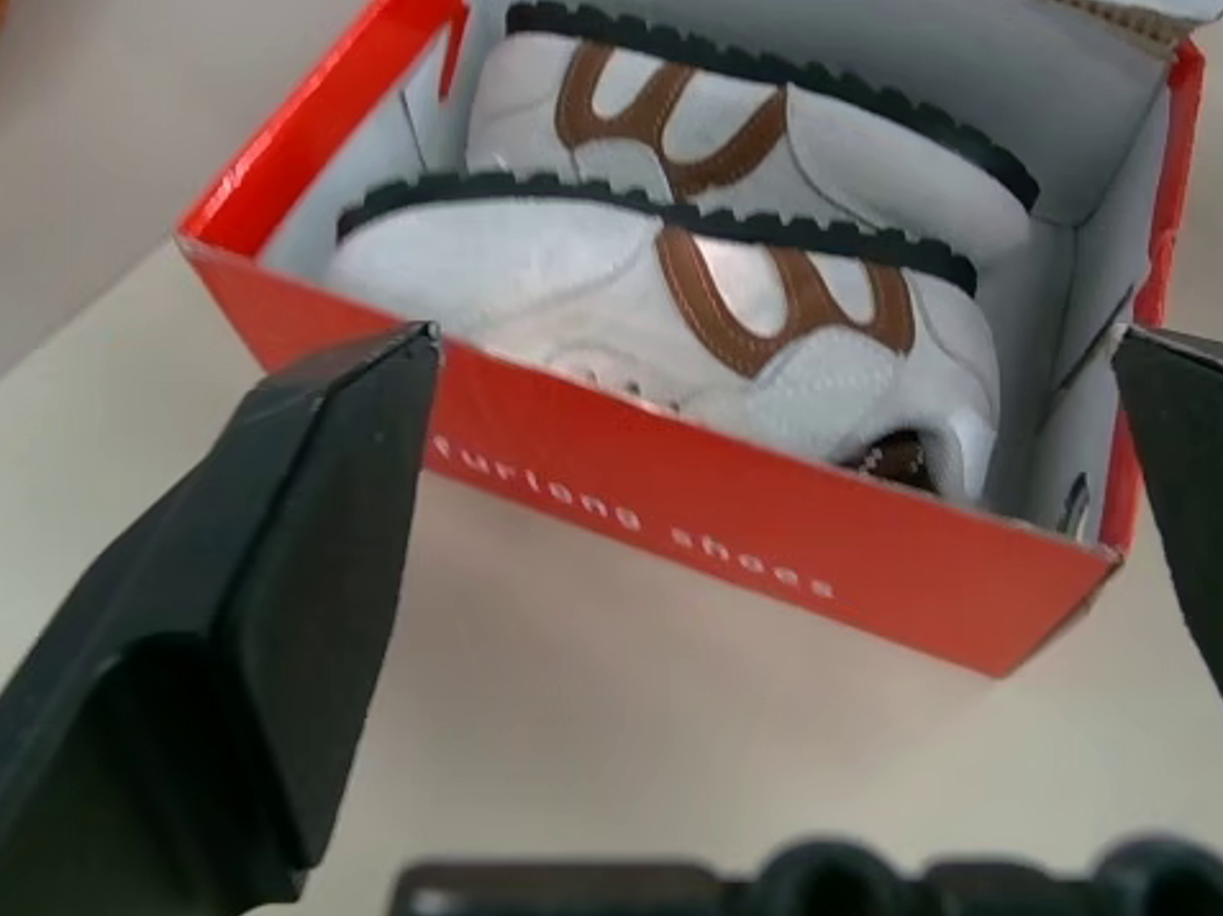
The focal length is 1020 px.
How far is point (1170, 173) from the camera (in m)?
0.224
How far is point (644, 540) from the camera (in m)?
0.241
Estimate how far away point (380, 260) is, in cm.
21.2
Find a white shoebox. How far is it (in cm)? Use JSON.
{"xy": [1029, 14], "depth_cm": 24.9}
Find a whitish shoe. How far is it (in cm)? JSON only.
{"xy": [737, 139], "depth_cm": 25.6}
